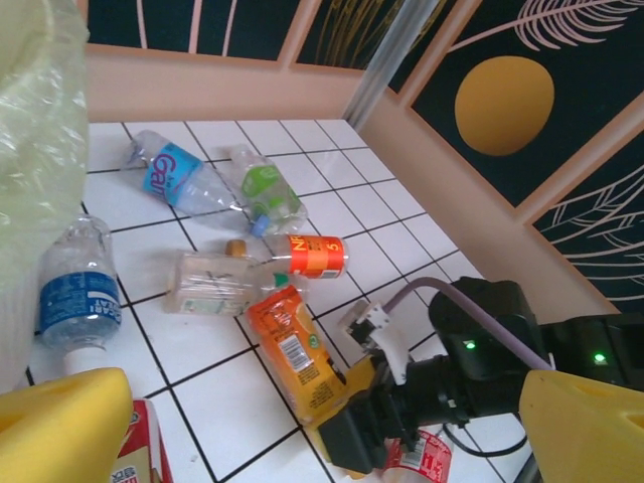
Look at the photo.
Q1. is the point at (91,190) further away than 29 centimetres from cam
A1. Yes.

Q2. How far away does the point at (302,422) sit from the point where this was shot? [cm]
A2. About 39.9 centimetres from the camera.

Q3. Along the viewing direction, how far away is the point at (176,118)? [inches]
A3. The point at (176,118) sits about 26.0 inches away.

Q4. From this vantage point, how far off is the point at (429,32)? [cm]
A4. 79.4 centimetres, roughly.

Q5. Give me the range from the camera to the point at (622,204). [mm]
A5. Depth: 637 millimetres.

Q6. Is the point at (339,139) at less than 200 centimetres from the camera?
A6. Yes.

